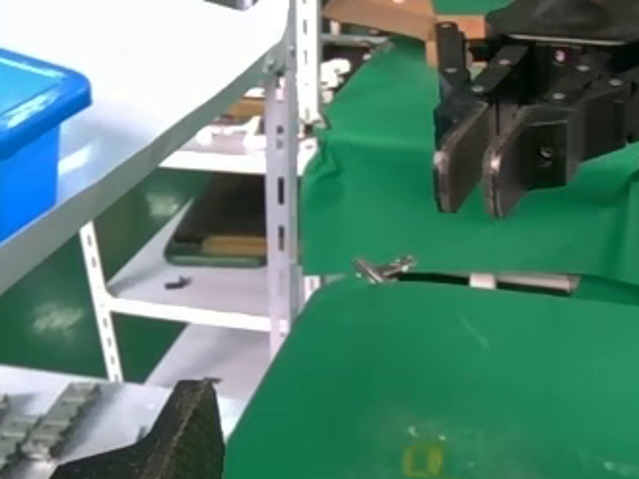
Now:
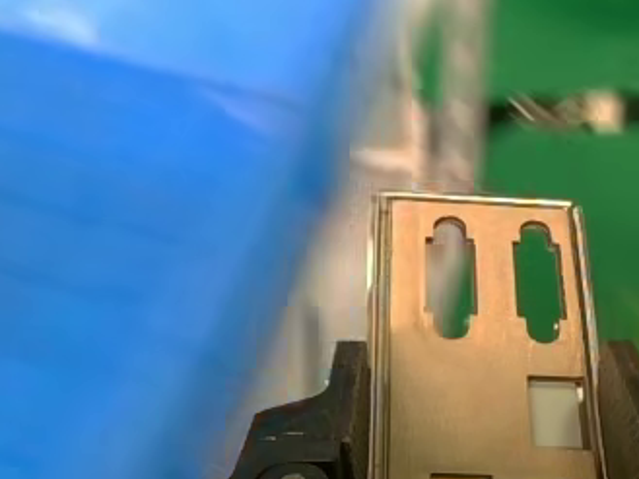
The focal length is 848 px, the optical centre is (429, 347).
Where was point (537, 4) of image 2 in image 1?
[411, 186]
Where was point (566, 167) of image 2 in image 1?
[369, 305]
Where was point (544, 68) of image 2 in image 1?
[419, 242]
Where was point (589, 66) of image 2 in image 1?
[459, 243]
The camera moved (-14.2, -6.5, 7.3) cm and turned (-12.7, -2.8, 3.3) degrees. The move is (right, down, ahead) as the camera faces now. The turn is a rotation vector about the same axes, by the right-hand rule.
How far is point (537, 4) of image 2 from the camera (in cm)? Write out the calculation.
Same point in image 1: (411, 186)
Lens distortion: small
Without the rotation = (411, 186) rotated by (12.7, 2.8, -3.3) degrees = (437, -21)
Parallax in x = 437 - 537 = -100 px
Pixels from centre = 437 - 429 = 8 px
Depth = (focal length * move right - pixels from centre * move ahead) / parallax = (848 * (-14.2) - 8 * 7.3) / (-100) = (-12041.6 - 58.4) / (-100) = -12100 / (-100) = 121.0 cm
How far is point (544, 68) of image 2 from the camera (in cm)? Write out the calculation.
Same point in image 1: (419, 242)
Lens distortion: small
Without the rotation = (419, 242) rotated by (12.7, 2.8, -3.3) degrees = (449, 42)
Parallax in x = 449 - 544 = -95 px
Pixels from centre = 449 - 429 = 20 px
Depth = (focal length * move right - pixels from centre * move ahead) / parallax = (848 * (-14.2) - 20 * 7.3) / (-95) = (-12041.6 - 146) / (-95) = -12187.6 / (-95) = 128.3 cm
